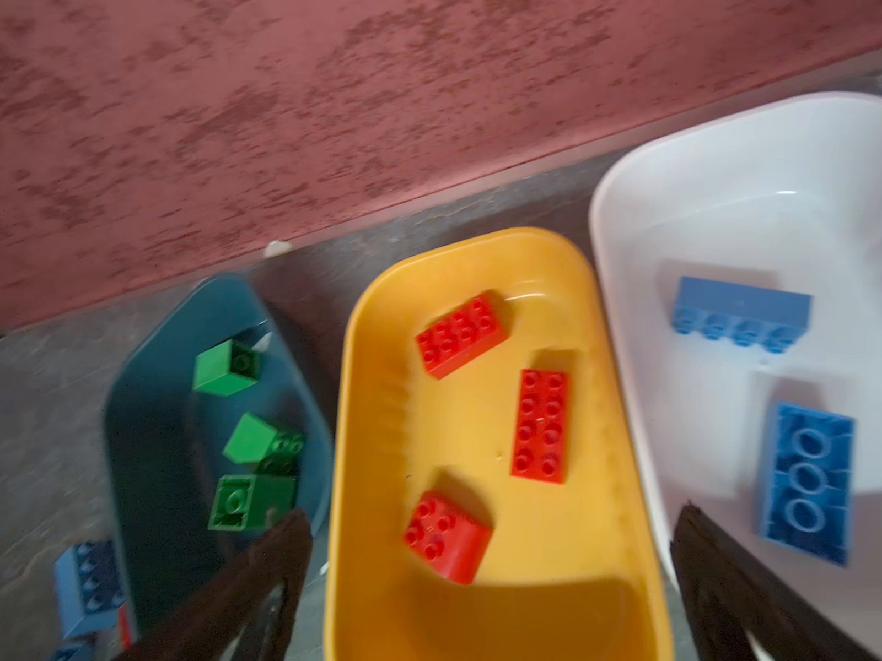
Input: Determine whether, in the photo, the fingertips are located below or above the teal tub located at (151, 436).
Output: In the photo, the fingertips are below the teal tub located at (151, 436).
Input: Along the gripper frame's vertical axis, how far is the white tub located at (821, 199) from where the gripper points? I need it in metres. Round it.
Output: Move the gripper 0.05 m up.
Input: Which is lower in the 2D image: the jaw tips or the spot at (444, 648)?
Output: In the 2D image, the spot at (444, 648) appears lower than the jaw tips.
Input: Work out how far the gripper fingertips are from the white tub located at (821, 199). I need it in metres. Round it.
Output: approx 0.28 m
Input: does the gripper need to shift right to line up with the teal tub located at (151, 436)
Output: no
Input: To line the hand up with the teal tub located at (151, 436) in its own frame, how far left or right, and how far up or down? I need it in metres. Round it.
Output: Shift 0.29 m left and 0.14 m down.
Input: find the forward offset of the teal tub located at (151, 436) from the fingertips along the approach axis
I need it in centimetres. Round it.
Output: 19 cm more.
